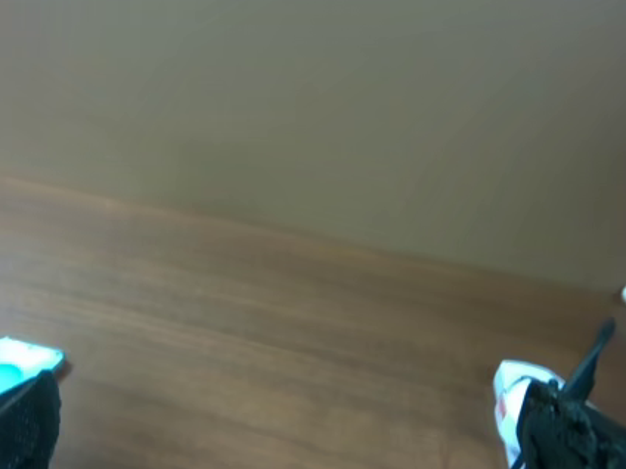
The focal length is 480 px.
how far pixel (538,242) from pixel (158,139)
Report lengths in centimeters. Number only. 51
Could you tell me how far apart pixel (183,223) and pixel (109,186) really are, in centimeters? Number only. 14
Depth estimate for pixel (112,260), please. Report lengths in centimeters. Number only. 55
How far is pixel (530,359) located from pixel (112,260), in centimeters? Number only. 47
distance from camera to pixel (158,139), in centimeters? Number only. 64
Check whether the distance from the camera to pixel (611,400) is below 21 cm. no
